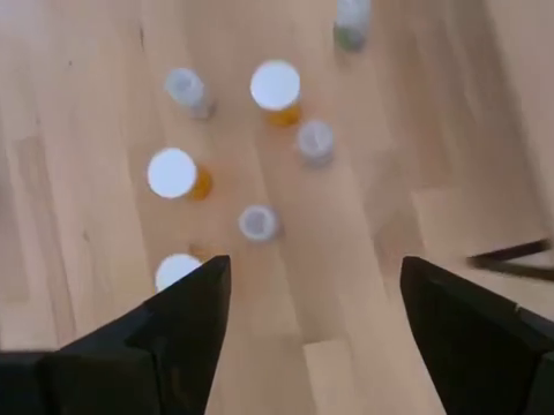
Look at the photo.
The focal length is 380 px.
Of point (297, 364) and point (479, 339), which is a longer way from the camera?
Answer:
Point (297, 364) sits farther back.
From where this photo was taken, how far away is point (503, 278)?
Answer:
It's 351 millimetres away.
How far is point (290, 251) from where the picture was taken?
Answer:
Close to 381 millimetres.
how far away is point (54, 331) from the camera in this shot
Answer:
Maybe 398 millimetres.
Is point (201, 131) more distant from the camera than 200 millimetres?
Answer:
yes
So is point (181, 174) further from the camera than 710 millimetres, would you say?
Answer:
no
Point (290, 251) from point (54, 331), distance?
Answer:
approx 267 millimetres
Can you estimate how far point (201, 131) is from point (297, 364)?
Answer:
About 260 millimetres apart.
